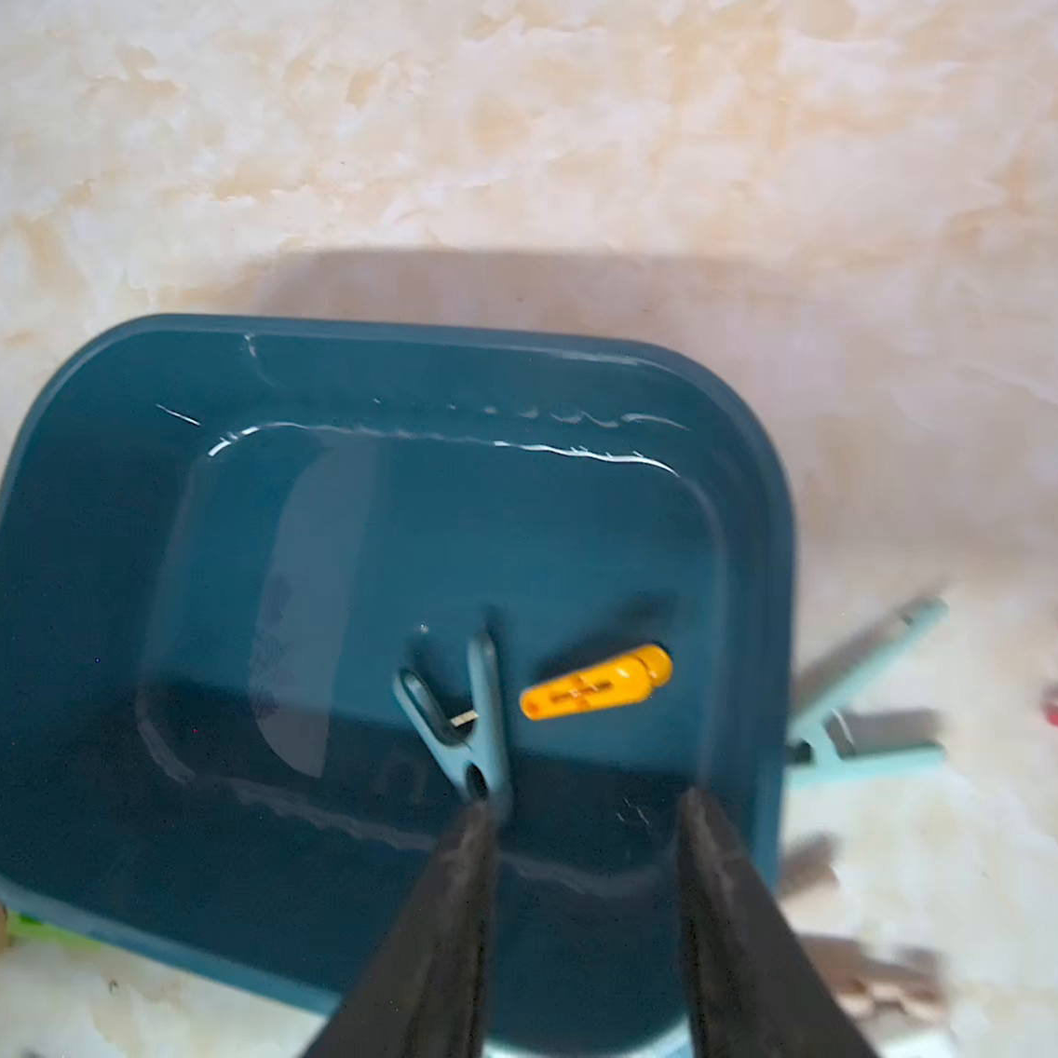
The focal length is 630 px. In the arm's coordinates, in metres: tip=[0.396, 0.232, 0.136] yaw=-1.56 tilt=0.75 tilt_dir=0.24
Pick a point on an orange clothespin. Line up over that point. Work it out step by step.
Orange clothespin: pixel (595, 683)
Going straight down, the gripper lands at: (666, 748)
Offset right in the picture ≈ -0.020 m
Offset up in the picture ≈ 0.019 m
Picture right, in the arm's axes = (cos(yaw), sin(yaw)) = (cos(-1.56), sin(-1.56)) = (0.011, -1.000)
Picture up, in the arm's axes = (-sin(yaw), cos(yaw)) = (1.000, 0.011)
Move = offset right × picture right + offset up × picture up = -0.020 × (0.011, -1.000) + 0.019 × (1.000, 0.011) = (0.019, 0.020) m
Target = tip + move = (0.396, 0.232) + (0.019, 0.020) = (0.415, 0.252) m
Distance to move = √(0.019² + 0.020²) = 0.028 m
Lined up before moving (within 0.02 m)? 0.028 ≥ 0.02, so no
